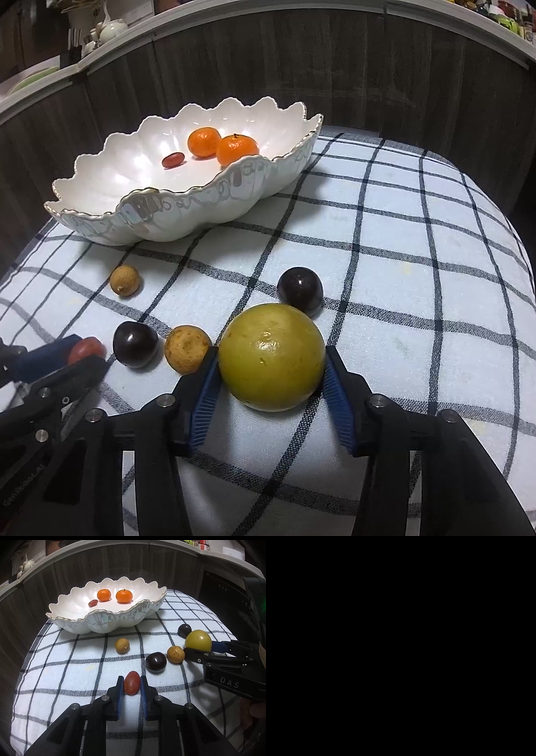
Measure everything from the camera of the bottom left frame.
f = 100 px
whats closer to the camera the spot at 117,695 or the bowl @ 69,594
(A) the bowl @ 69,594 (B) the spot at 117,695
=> B
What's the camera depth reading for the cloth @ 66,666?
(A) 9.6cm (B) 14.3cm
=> B
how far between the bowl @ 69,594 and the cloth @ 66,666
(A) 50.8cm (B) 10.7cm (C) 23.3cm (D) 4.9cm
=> C
